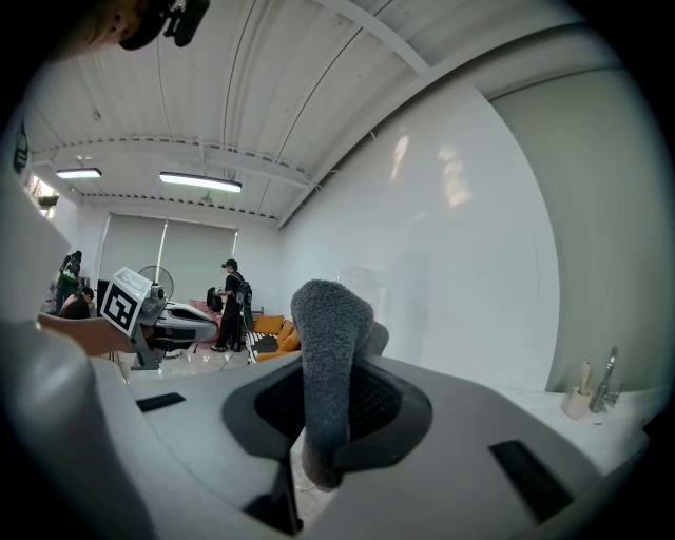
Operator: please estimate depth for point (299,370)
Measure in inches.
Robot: About 2.8 in.
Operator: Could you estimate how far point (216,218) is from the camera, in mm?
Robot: About 2796 mm.
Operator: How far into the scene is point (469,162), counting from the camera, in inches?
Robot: About 24.5 in.
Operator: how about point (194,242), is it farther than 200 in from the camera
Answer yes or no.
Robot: No.
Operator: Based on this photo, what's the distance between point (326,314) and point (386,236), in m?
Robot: About 1.124 m.
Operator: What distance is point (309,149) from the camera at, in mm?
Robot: About 1609 mm.
